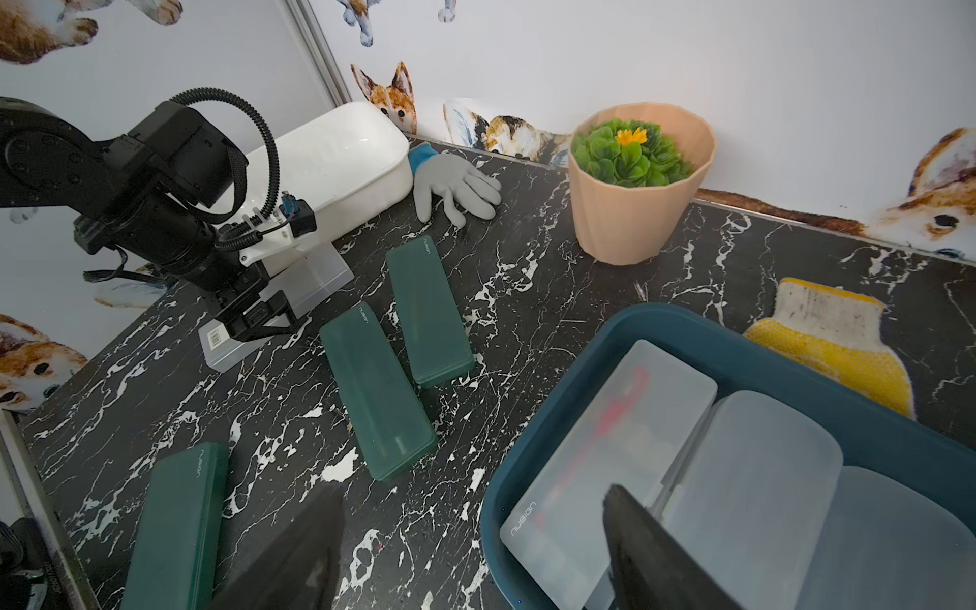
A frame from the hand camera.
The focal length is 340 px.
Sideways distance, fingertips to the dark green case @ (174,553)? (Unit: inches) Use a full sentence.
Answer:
Measured left/right from the fingertips, the dark green case @ (174,553) sits 11.4 inches to the left.
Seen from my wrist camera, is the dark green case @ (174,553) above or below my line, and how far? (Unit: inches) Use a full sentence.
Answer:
The up/down move of the end effector in its own frame that lines it up with the dark green case @ (174,553) is 10.0 inches down.
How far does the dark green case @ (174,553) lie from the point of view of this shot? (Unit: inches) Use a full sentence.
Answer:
Along the camera's viewing axis, the dark green case @ (174,553) is 12.9 inches out.
